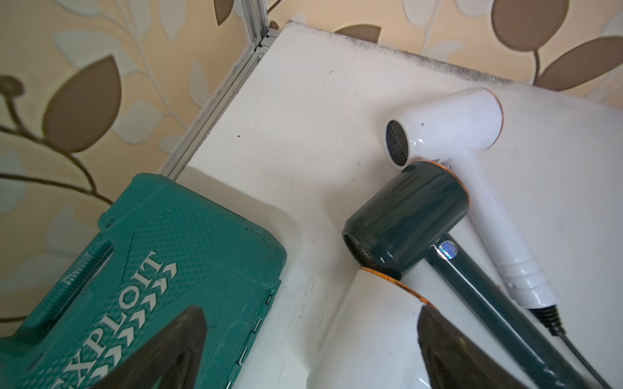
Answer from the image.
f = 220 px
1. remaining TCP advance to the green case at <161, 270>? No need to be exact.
About 4 inches.
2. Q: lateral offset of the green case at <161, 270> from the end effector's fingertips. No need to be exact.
6 inches left.
